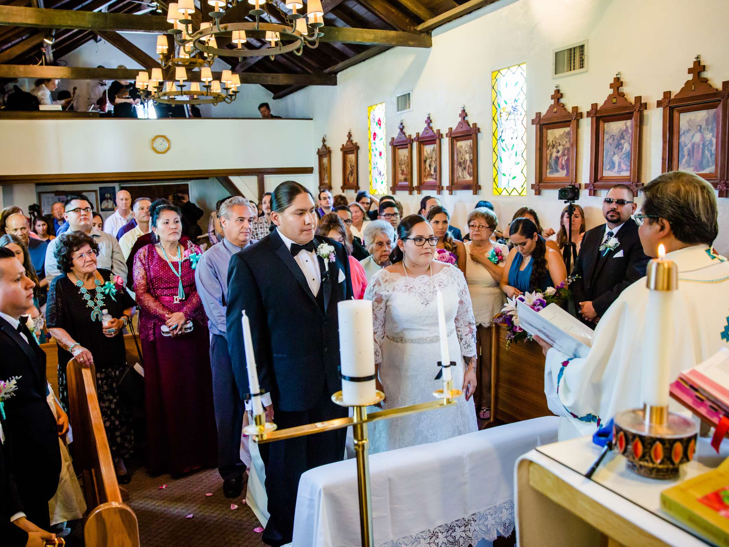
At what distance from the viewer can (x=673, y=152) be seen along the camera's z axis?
572 cm

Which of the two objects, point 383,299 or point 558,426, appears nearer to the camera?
point 558,426

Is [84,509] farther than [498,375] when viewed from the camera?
No

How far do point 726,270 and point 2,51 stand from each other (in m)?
13.3

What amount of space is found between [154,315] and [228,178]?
37.3 ft

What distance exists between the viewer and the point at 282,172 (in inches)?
568

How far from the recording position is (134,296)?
4.33 meters

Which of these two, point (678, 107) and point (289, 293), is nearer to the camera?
point (289, 293)

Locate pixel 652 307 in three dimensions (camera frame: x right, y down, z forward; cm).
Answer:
(44, 5, 95)

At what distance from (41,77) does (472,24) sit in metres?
8.17

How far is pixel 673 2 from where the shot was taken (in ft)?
18.5

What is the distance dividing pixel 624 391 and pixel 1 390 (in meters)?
1.93

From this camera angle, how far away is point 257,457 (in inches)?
130

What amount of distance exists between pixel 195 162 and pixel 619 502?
1357 cm

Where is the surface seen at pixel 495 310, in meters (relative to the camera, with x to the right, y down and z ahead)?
(1.03, 0.29, 4.83)

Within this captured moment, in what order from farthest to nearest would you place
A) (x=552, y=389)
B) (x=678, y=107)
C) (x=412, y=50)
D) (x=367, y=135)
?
(x=367, y=135) > (x=412, y=50) > (x=678, y=107) > (x=552, y=389)

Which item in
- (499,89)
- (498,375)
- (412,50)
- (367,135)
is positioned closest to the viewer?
(498,375)

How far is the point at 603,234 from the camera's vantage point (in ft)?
14.4

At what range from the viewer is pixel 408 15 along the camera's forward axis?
972cm

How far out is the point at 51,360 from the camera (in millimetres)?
4132

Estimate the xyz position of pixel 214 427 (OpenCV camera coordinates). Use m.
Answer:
(-1.00, 1.03, 4.06)

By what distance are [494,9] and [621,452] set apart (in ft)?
26.4

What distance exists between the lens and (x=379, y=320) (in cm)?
307
